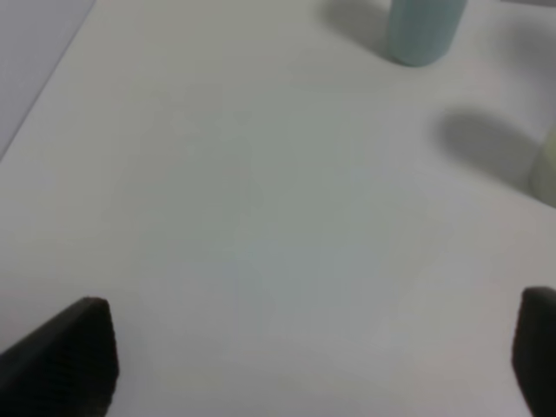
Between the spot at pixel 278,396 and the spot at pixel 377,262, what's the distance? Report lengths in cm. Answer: Approx. 10.8 cm
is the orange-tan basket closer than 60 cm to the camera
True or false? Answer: Can't see any orange-tan basket
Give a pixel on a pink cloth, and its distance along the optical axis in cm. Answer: Pink cloth not visible
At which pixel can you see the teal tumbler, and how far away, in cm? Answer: 421,30, 43.9 cm
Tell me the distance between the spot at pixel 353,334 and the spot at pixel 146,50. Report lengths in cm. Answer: Approx. 32.5 cm
